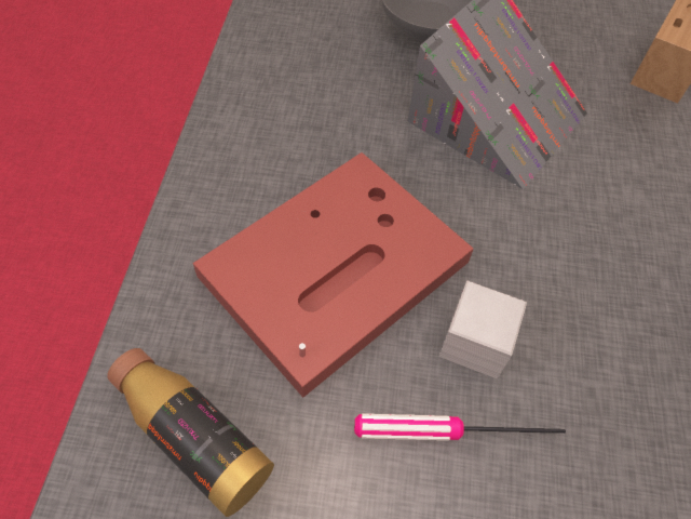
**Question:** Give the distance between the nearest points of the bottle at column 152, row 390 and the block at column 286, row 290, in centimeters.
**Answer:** about 5.0 cm

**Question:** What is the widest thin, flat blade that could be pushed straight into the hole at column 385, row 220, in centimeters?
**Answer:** about 1.4 cm

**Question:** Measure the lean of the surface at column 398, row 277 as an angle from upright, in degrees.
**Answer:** about 90 deg

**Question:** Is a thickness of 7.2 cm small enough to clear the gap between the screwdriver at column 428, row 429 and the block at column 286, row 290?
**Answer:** no

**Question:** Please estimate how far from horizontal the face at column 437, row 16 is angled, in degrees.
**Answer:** about 0 deg

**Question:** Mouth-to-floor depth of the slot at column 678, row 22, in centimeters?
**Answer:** about 0.8 cm

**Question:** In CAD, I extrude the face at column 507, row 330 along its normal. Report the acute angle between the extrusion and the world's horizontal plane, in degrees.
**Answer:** about 90 deg

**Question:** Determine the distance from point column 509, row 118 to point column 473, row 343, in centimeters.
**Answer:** about 23.6 cm

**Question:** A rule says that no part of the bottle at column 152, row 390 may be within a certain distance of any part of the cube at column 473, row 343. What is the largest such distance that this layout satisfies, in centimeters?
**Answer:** about 14.6 cm

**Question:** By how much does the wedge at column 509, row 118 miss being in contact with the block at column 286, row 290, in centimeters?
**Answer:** about 7.6 cm

